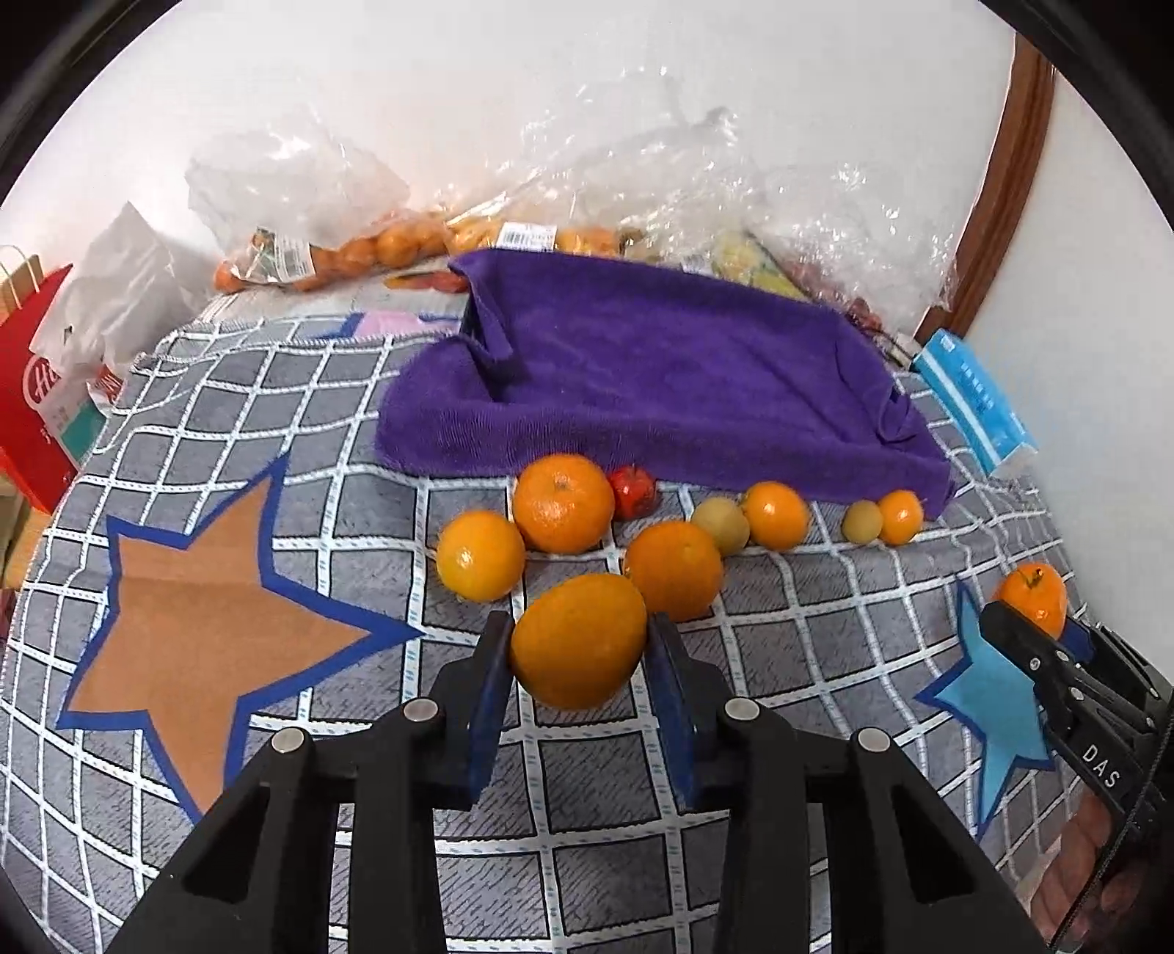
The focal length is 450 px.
Does the small smooth oval orange fruit at 478,551 measure less than 2 cm from side to side? Return JSON.
Answer: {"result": false}
Measure the small smooth oval orange fruit at 478,551 to the purple cloth at 711,382, straight line. (Unit: cm) Return JSON.
Answer: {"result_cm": 20.6}
Range to the purple cloth at 711,382 in cm? Return JSON.
Answer: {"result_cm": 28.8}
